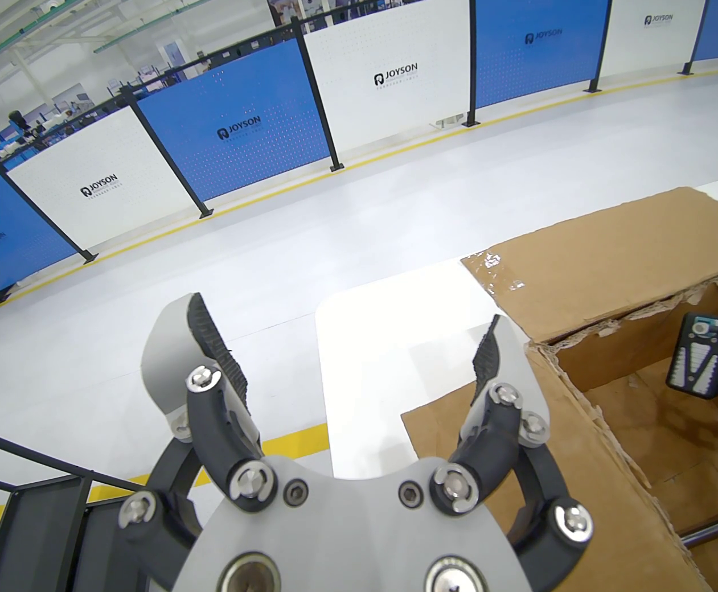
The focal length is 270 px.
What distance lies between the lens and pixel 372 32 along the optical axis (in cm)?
208.3

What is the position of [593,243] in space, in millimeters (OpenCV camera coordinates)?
(228, -51, 263)

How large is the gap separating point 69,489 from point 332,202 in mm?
2155

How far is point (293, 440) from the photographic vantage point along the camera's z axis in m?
1.084

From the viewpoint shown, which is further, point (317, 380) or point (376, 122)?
point (376, 122)

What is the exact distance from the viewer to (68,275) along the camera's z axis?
2.507m

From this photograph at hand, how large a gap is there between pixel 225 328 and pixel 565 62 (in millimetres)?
3826

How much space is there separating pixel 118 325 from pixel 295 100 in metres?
2.227

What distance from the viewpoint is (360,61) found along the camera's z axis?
2.192 meters

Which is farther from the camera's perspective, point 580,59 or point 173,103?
point 580,59

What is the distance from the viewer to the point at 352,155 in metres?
2.699

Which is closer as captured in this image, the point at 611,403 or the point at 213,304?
the point at 611,403

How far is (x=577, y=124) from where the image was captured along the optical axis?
2.341 m

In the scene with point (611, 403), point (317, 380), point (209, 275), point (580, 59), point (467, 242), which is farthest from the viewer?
point (580, 59)

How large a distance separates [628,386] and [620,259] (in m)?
0.182

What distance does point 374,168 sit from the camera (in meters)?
2.536

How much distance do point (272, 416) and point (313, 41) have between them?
104.23 inches

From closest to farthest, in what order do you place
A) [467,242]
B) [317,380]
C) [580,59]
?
[317,380], [467,242], [580,59]

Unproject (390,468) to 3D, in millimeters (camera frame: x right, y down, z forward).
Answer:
(37, 199, 307)

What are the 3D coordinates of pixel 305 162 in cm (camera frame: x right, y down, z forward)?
(-51.1, -127.6, 259.8)

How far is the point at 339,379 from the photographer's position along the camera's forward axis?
0.400 meters

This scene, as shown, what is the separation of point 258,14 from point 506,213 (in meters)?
4.327

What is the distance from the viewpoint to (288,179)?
8.765ft
